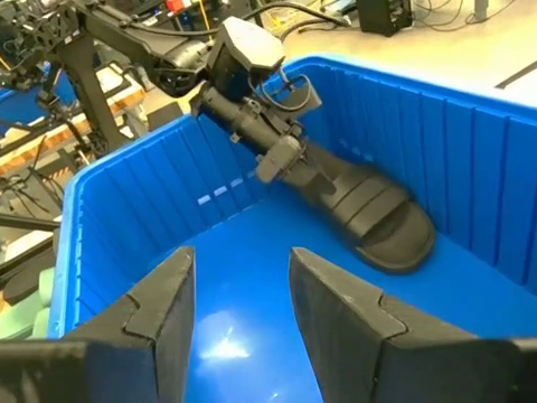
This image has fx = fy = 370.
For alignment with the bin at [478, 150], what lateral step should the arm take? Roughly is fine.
0.23 m to the right or so.
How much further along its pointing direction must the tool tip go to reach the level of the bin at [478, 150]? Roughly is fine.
Roughly 0.23 m.
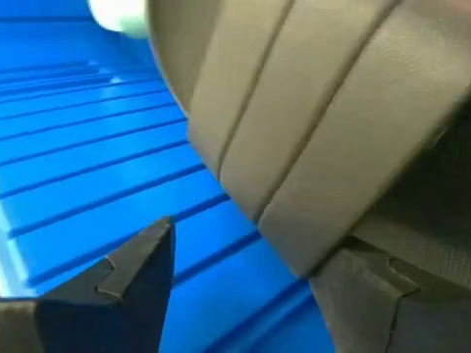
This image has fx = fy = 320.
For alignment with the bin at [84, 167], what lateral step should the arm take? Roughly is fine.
0.09 m to the left or so.
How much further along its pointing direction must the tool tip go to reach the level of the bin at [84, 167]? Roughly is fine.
Roughly 0.08 m.
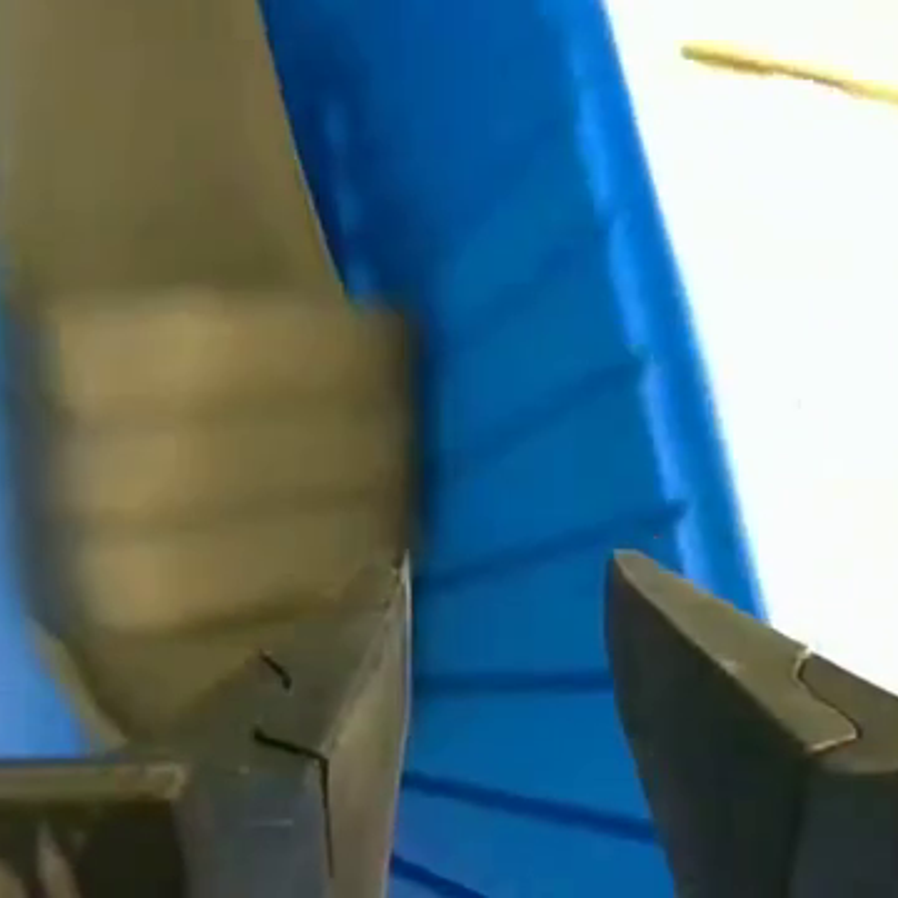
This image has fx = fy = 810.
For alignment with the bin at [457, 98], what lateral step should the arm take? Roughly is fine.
0.01 m to the left or so.
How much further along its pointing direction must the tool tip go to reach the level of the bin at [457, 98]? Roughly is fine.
Roughly 0.15 m.
